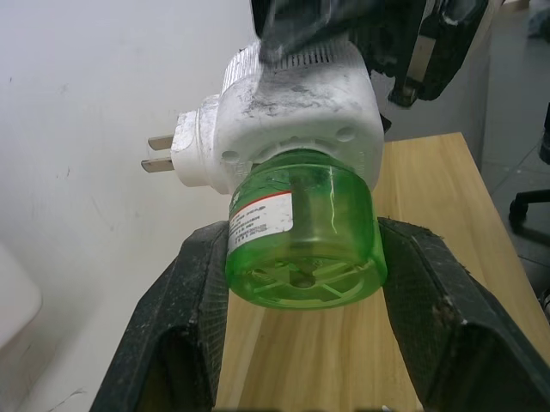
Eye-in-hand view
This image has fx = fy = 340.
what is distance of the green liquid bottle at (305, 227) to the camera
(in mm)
73 mm
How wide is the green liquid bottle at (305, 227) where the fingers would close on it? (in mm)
36 mm
